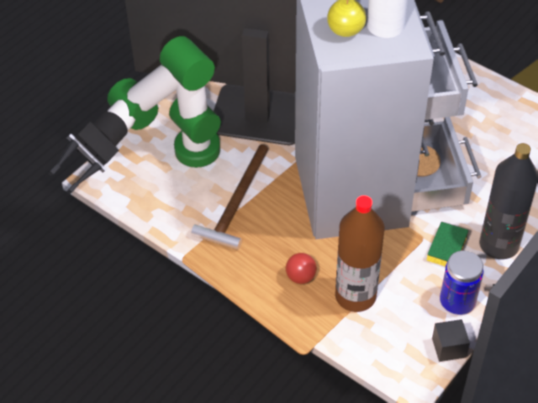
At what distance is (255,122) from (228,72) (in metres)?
0.144

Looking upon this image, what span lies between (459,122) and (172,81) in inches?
28.24

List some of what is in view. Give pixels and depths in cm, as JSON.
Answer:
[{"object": "ball", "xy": [301, 268], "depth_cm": 228.2}, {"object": "jar", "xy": [461, 282], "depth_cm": 219.2}]

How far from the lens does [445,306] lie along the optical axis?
89.63 inches

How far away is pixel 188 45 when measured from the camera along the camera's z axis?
91.72 inches

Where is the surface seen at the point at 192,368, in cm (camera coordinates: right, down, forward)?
(-21.8, 47.9, 315.0)

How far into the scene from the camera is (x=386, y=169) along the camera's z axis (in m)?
2.255

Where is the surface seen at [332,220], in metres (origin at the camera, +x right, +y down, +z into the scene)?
(0.136, 0.041, 2.361)

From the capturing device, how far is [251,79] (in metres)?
2.513

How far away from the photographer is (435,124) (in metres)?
2.505

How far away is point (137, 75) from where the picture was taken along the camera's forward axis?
3.905 metres

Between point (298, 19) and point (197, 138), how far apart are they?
1.328 feet

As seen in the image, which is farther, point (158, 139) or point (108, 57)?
point (108, 57)

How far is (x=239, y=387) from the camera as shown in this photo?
10.199 feet

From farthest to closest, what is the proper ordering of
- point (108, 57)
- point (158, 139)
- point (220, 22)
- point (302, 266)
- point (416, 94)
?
point (108, 57), point (158, 139), point (220, 22), point (302, 266), point (416, 94)

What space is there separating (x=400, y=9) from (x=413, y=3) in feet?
0.377

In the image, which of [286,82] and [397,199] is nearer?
[397,199]

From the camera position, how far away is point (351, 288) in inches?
87.41
